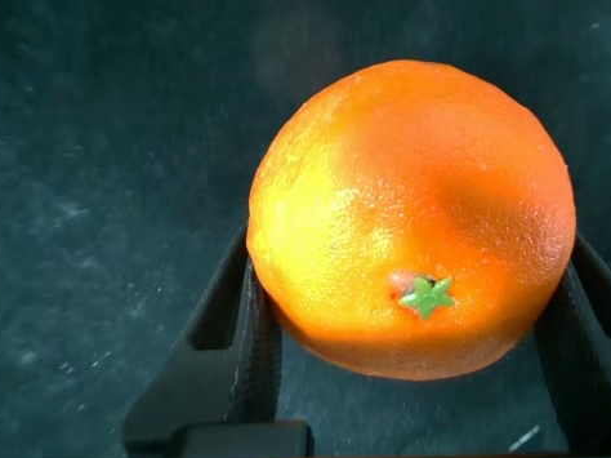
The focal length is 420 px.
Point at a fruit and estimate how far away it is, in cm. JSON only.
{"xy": [411, 234], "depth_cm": 7.4}
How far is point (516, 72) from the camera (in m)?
0.15
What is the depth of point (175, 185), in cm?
13.1
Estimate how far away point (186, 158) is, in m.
0.13
